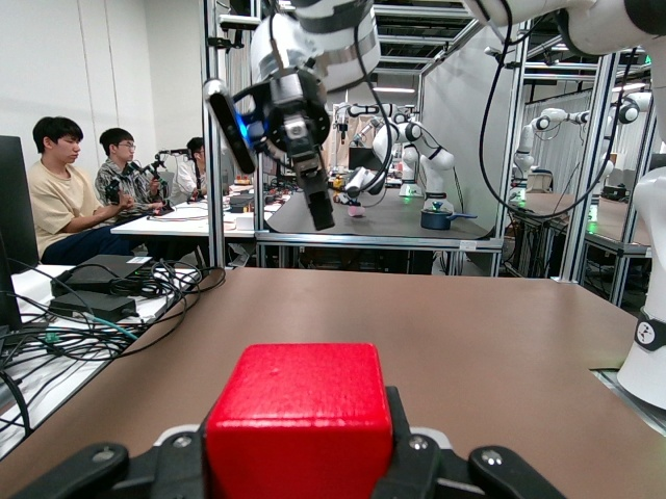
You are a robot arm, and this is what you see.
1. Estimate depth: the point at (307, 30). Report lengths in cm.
49.5 cm
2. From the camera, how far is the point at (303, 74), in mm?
446 mm
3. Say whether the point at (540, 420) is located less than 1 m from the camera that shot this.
Yes
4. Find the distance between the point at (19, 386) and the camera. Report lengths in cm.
71.0 cm
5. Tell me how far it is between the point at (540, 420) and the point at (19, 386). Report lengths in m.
0.887 m
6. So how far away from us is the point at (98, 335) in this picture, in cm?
88.4 cm
